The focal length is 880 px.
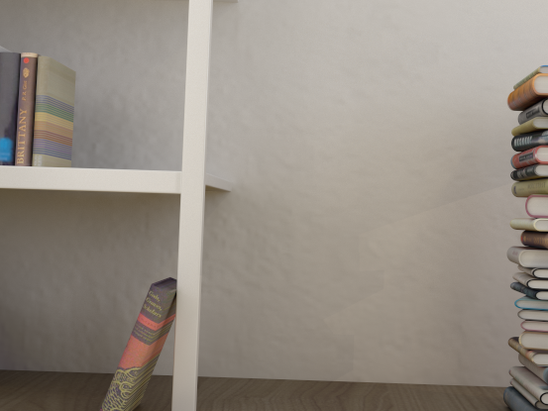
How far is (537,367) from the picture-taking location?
1707mm

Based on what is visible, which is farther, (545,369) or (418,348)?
(418,348)

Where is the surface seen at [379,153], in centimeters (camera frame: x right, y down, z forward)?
(25, -13, 211)

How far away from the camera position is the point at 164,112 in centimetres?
215

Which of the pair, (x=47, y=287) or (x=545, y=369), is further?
(x=47, y=287)

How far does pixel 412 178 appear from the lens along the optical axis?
211 centimetres

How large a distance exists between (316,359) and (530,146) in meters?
0.74

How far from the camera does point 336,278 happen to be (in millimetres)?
2116

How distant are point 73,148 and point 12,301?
40cm

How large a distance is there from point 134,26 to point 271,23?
336mm

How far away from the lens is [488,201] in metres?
2.09

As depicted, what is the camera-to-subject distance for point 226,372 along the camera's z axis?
2130 mm

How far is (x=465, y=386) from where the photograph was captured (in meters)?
2.08

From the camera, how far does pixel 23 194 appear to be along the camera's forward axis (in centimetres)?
217

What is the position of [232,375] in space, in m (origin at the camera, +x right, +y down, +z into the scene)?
(-0.10, 0.40, 2.13)

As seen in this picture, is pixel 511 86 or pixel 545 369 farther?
pixel 511 86

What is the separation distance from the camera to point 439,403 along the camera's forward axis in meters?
1.88

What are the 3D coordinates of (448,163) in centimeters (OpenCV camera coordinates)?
(42, -10, 210)

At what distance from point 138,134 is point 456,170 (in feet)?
2.55

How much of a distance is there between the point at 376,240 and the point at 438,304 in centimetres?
21

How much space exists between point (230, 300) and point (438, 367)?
0.52 metres
